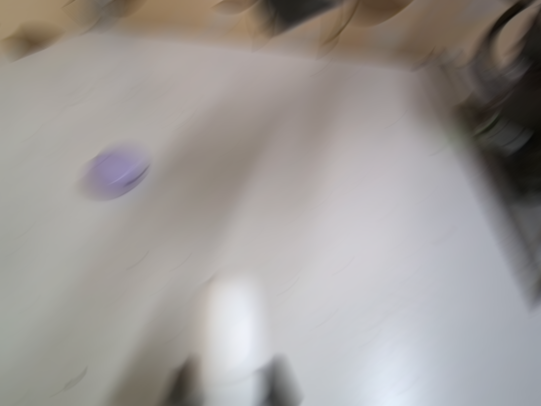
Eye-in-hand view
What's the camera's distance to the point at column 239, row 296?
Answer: 8.6 centimeters
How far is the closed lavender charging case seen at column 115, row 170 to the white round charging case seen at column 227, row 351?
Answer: 21.4 centimeters
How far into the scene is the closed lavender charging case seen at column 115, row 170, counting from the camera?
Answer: 23.4 centimeters
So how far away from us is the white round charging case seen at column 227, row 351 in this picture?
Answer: 7.4 centimeters
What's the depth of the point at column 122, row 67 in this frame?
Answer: 45.5 centimeters
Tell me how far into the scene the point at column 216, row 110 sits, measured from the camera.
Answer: 37.3 centimeters
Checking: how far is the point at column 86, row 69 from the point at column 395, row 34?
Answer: 57.5 centimeters
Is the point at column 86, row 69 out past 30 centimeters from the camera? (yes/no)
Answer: Yes
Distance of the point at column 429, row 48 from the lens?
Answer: 61.3 centimeters
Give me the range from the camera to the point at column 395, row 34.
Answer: 60.5 centimeters
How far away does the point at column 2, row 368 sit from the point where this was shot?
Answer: 13.3 centimeters
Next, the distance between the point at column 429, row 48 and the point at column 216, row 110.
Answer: 47.3 centimeters
